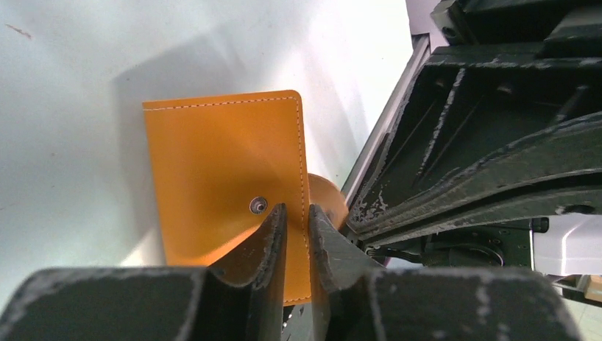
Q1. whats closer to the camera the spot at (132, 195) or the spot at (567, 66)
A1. spot at (567, 66)

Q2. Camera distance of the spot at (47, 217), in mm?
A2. 112

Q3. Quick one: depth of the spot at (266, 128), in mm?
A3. 138

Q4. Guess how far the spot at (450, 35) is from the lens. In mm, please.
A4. 128

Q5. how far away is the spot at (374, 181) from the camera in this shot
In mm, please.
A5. 146

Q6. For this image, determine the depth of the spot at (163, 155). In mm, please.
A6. 133

